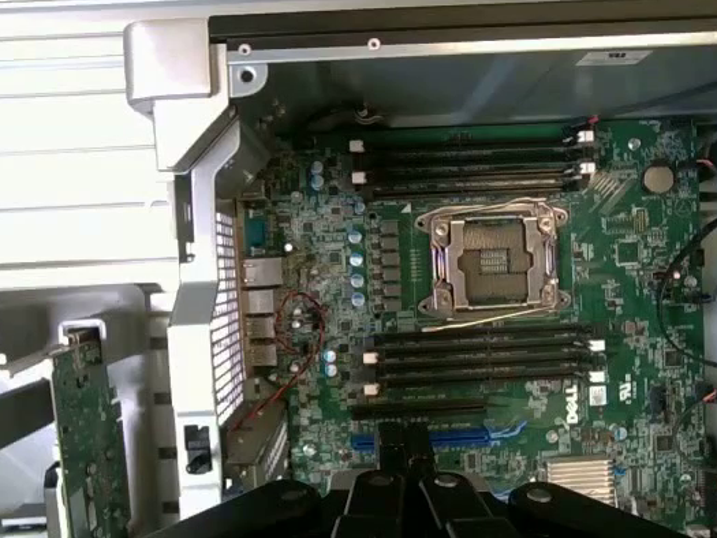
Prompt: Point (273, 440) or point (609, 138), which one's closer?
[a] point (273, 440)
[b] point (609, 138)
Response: a

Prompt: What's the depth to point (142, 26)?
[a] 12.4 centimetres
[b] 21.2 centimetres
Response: b

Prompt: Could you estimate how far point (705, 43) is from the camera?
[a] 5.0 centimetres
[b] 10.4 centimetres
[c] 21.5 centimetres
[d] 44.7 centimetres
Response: c

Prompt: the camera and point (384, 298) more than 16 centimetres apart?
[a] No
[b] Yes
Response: b

